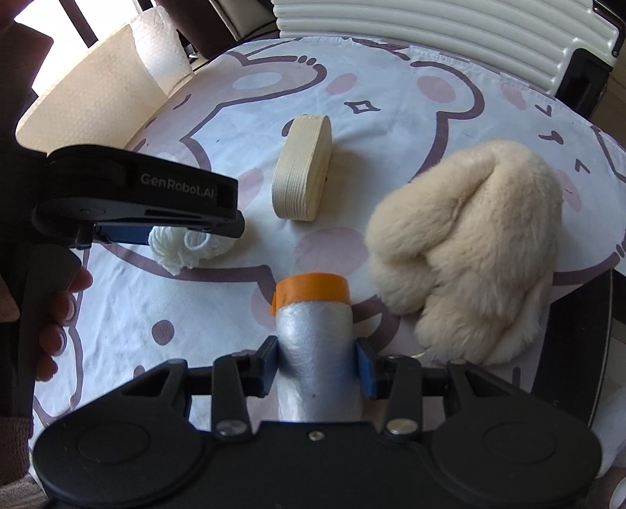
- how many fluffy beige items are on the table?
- there is one fluffy beige item on the table.
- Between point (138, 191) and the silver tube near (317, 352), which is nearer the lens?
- point (138, 191)
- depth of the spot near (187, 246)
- ~18.5 cm
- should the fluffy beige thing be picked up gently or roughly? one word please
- gently
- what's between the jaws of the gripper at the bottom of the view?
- a silvery-white cylinder with an orange top is between the jaws.
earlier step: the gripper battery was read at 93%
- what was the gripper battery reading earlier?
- it was 93%
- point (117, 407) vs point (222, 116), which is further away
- point (222, 116)
